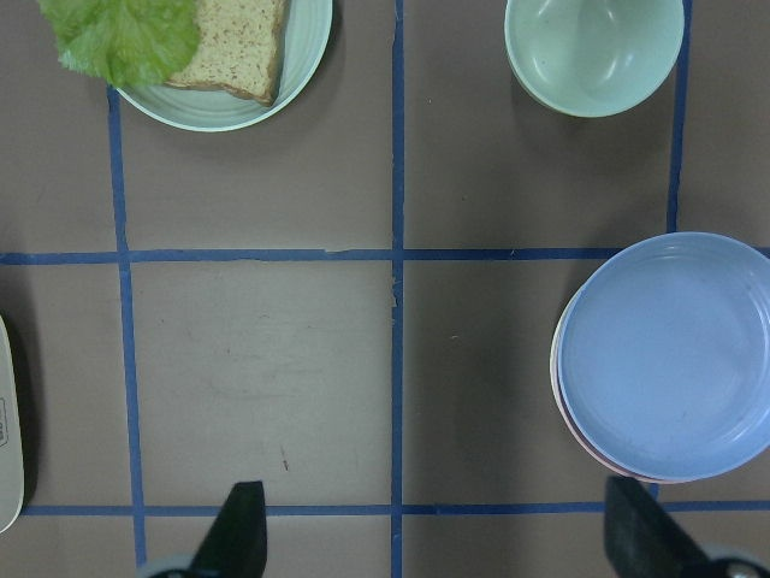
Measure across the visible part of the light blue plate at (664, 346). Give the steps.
True size: about 21.1 cm
Edge pixels: (663, 235), (663, 479)
Size in the image = 479 - 235 = 244 px
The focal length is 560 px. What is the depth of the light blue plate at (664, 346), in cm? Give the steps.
Distance = focal length * true size / size in the image = 560 * 21.1 / 244 = 48.4 cm
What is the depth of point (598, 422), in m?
0.500
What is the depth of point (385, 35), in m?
0.470
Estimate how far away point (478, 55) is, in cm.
47.3
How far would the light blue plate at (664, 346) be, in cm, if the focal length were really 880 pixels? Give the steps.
Distance = focal length * true size / size in the image = 880 * 21.1 / 244 = 76.1 cm
